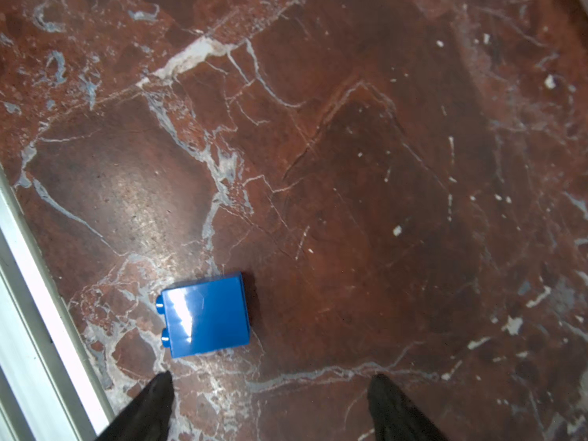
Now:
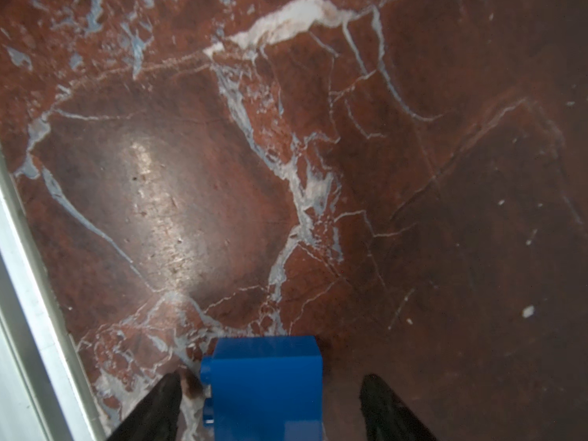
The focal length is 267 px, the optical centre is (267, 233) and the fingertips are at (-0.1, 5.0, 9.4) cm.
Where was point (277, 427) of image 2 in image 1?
[217, 335]
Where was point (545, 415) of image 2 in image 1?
[428, 309]
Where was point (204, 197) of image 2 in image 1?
[148, 182]
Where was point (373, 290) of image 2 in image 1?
[279, 231]
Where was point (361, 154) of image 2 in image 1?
[254, 136]
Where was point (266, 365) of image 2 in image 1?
[200, 289]
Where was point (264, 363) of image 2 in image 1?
[199, 288]
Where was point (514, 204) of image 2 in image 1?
[369, 155]
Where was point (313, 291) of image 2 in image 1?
[235, 239]
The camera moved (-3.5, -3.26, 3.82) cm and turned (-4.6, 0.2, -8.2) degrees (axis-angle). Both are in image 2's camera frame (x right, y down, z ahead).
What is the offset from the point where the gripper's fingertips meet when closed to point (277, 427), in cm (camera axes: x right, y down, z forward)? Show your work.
Match in image 1: (217, 335)
Lens distortion: small
With the camera's turn undone = (217, 335) rotated by (4.6, -0.2, 8.2) degrees = (205, 303)
Shift in y = 303 − 427 = -124 px
Pixels from centre = 303 − 233 = 70 px
Depth = (focal length × move down − pixels from centre × move ahead) ÷ shift = (267 × (-3.26) − 70 × 3.82) ÷ (-124) = (-870.42 − 267.4) ÷ (-124) = -1137.82 ÷ (-124) = 9.2 cm
Right of the camera ≈ 0.4 cm
Down from the camera ≈ 6.3 cm
Offset = (right, down, depth) − fingertips = (0.4, 6.3, 9.2) − (-0.1, 5.0, 9.4) = (0.5, 1.3, -0.2) cm
Between the fingers? yes
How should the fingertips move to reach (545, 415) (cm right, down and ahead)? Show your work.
Match in image 1: (428, 309)
Lens distortion: small
With the camera's turn undone = (428, 309) rotated by (4.6, -0.2, 8.2) degrees = (412, 308)
Shift in x = 412 − 545 = -133 px
Pixels from centre = 412 − 267 = 145 px
Depth = (focal length × move right − pixels from centre × move ahead) ÷ shift = (267 × (-3.5) − 145 × 3.82) ÷ (-133) = (-934.5 − 553.9) ÷ (-133) = -1488.4 ÷ (-133) = 11.2 cm
Right of the camera ≈ 11.7 cm
Down from the camera ≈ 7.2 cm
Offset = (right, down, depth) − fingertips = (11.7, 7.2, 11.2) − (-0.1, 5.0, 9.4) = (11.8, 2.2, 1.8) cm
Between the fingers? no
